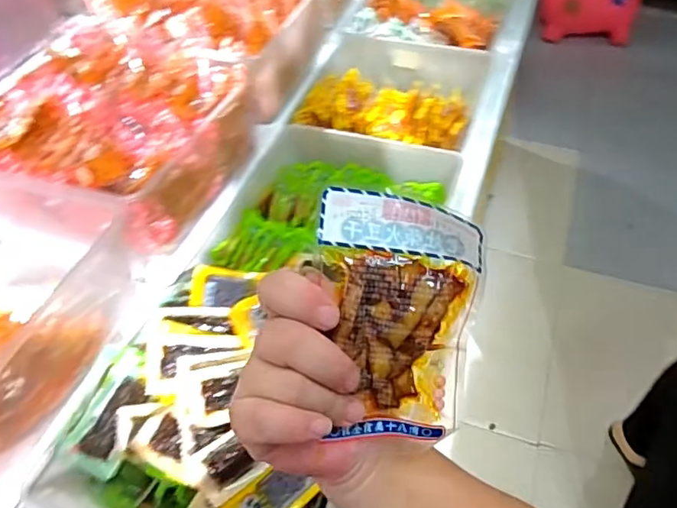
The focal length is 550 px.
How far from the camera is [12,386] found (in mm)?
572

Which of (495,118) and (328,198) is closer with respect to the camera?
(328,198)

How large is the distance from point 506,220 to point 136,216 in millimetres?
1420

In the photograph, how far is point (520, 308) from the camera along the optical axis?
1.550 meters

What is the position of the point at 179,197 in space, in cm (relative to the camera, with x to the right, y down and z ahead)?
(-19.3, -7.2, 70.5)

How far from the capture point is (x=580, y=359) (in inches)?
57.54

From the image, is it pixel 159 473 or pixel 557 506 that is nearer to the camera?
pixel 159 473

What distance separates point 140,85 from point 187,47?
0.099 metres

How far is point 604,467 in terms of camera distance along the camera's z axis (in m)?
1.291

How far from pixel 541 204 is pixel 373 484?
68.57 inches

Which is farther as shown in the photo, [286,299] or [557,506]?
[557,506]

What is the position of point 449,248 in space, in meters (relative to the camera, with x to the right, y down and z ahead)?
(0.052, -0.003, 0.244)

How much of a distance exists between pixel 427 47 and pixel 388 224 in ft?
2.885

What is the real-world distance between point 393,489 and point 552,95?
269.1 centimetres

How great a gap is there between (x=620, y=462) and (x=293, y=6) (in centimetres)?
124.0

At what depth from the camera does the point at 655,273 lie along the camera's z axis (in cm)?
160.5

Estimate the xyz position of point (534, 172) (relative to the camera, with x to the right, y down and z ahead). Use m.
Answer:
(0.703, -0.292, 1.876)

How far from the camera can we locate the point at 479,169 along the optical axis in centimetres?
96.1

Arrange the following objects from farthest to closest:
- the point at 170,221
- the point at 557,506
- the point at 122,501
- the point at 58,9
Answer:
the point at 557,506 > the point at 58,9 > the point at 170,221 > the point at 122,501

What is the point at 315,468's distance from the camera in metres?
0.266

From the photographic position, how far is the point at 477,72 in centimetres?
100.9

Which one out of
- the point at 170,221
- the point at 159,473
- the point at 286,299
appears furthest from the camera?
the point at 170,221

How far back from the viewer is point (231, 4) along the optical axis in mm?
894
